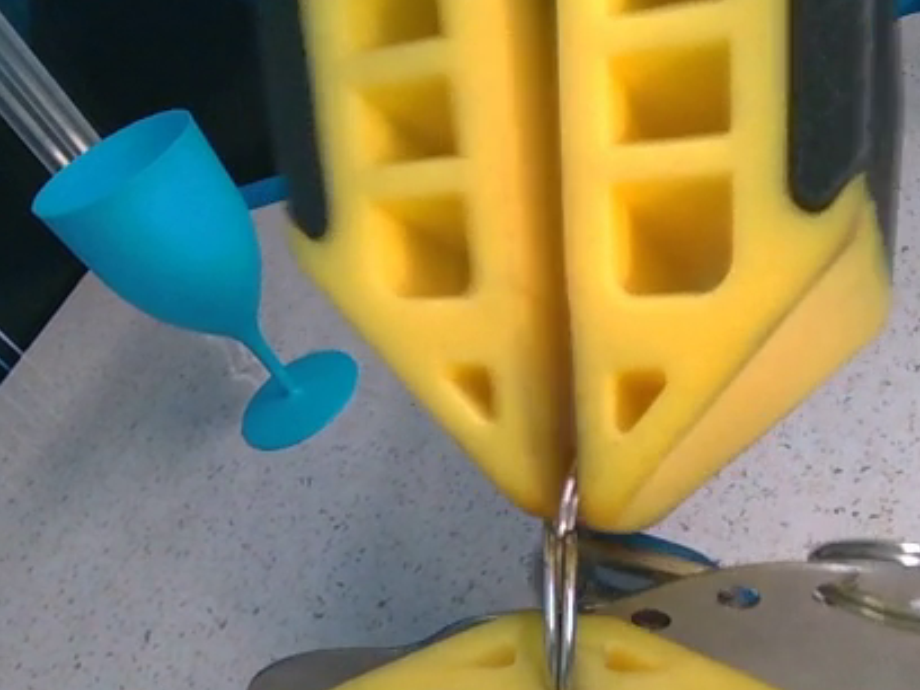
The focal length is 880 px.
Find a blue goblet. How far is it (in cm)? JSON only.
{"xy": [147, 204], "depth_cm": 37.9}
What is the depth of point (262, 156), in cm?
77.2
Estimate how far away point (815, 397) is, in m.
0.362
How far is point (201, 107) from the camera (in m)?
0.744
